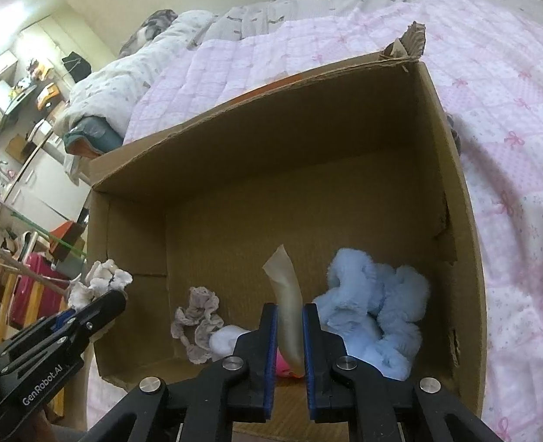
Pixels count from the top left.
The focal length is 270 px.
From where this photo was taken, how far away is the fluffy light-blue cloth at (377, 308) (centimetres)? Return JSON.
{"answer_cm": 15.4}
What's the spatial distance between the point at (185, 265) and the point at (118, 60) (centimetres)? Return JSON.
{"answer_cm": 83.5}
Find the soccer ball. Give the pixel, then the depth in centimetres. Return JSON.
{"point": null, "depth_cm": null}
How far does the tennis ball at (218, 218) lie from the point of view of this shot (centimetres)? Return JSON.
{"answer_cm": null}
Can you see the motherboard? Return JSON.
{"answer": false}
